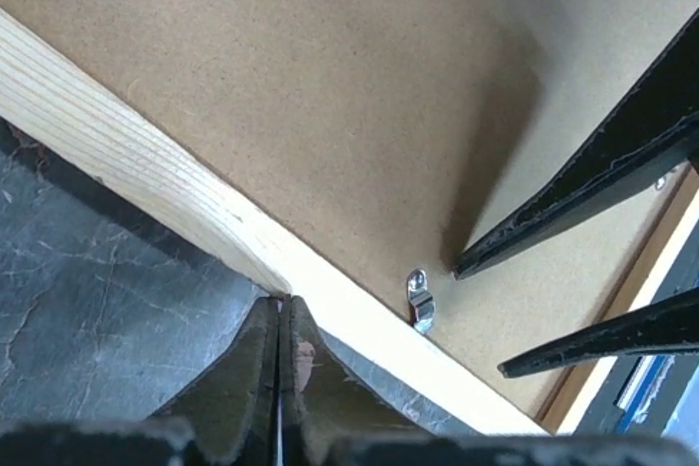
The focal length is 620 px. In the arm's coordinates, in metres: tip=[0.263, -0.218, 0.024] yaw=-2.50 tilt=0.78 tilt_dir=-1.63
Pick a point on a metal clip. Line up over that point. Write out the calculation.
Metal clip: at (417, 280)
Spot straight below the gripper: (241, 284)
Offset right in the image ~ 0.056 m
Offset up in the image ~ -0.008 m
Image right, in the arm's axes = (cos(yaw), sin(yaw)) = (cos(-2.50), sin(-2.50)) = (-0.801, -0.598)
Image up, in the arm's axes = (-sin(yaw), cos(yaw)) = (0.598, -0.801)
Move = offset right * image right + offset up * image up = 0.056 * (-0.801, -0.598) + (-0.008) * (0.598, -0.801) = (-0.050, -0.027) m
Target = tip + move = (0.263, -0.218) + (-0.050, -0.027) = (0.213, -0.245) m
Distance to move = sqrt((-0.050)**2 + (-0.027)**2) = 0.057 m
Already lined up (within 0.02 m)? 0.057 >= 0.02, so no
